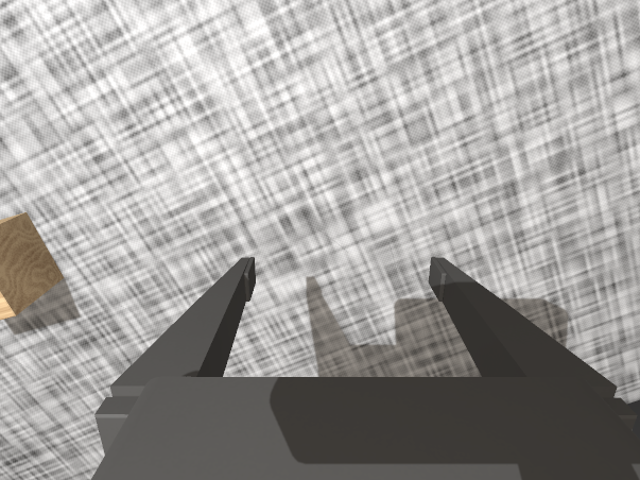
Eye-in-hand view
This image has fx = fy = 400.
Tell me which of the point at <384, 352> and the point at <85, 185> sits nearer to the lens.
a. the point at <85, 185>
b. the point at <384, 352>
a
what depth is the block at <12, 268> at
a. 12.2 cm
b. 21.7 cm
b
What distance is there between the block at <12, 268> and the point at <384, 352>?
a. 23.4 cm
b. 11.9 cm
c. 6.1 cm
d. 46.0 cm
a
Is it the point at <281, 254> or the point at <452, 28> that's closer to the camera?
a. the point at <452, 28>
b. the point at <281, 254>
a
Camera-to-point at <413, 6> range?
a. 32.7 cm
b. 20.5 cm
b
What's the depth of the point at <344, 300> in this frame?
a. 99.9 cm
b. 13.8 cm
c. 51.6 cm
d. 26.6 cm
d
